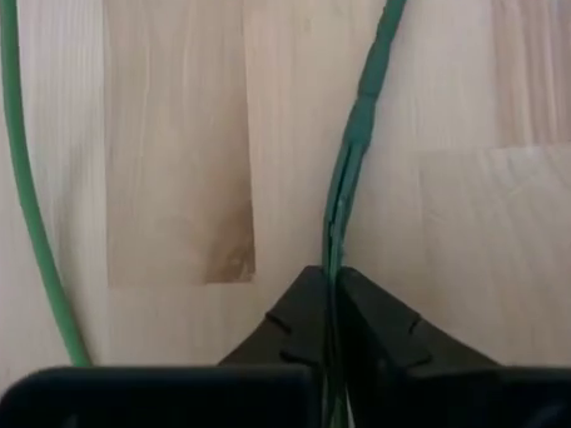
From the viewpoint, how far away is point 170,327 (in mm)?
108

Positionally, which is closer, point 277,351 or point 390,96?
point 277,351

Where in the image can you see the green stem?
(333, 254)

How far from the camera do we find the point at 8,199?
0.118 meters

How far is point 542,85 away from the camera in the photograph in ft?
0.313

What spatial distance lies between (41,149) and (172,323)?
64 mm

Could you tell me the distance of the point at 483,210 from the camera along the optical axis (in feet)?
0.308

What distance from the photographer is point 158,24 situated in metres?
0.113

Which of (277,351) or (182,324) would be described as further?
(182,324)

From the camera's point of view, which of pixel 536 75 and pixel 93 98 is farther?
pixel 93 98

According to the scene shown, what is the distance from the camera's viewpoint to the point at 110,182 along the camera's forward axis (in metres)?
0.113

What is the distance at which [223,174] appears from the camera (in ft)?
0.346

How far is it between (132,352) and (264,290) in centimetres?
4.2

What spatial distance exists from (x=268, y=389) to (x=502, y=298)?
79mm

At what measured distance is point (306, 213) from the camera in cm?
9.9

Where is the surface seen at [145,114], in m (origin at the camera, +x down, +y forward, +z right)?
(-0.027, 0.112, -0.039)

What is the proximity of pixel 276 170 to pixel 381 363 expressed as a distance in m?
0.053

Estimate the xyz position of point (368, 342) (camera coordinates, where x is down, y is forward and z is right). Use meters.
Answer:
(0.023, 0.071, 0.015)
